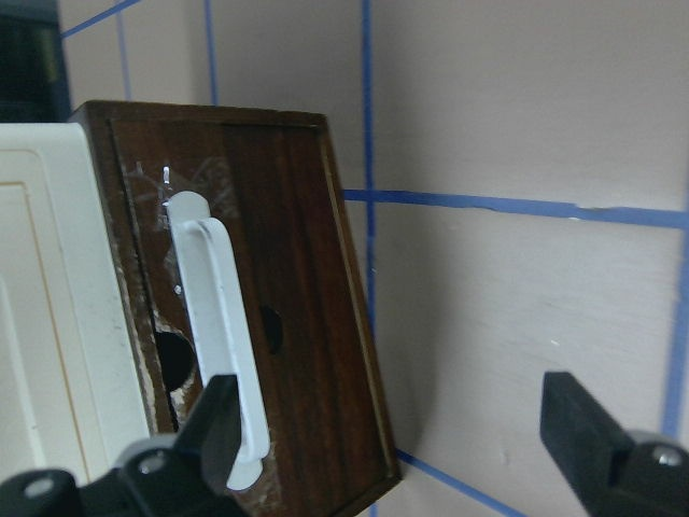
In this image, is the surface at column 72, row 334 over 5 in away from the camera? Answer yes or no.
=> Yes.
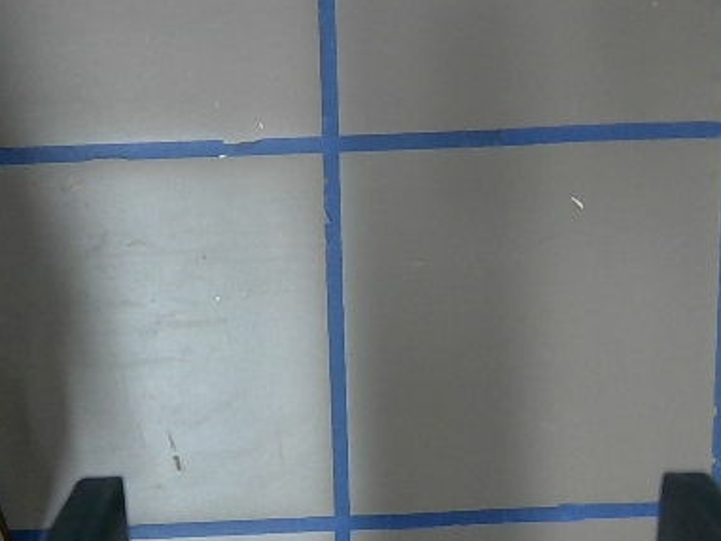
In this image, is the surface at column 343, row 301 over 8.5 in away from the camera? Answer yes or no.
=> Yes.
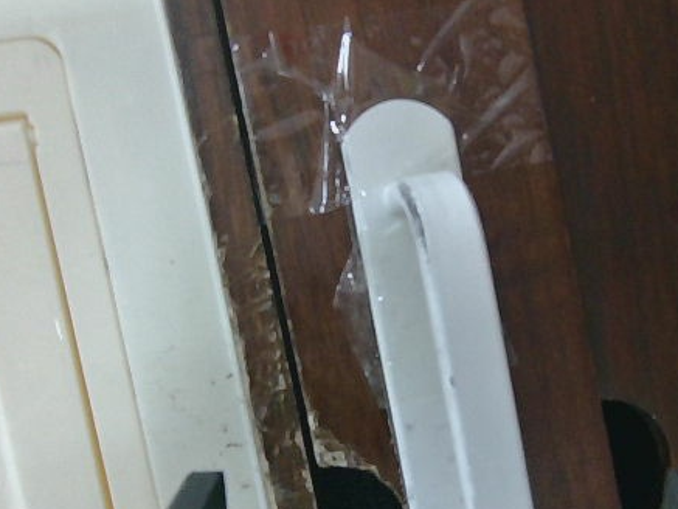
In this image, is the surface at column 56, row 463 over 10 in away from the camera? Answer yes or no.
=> No.
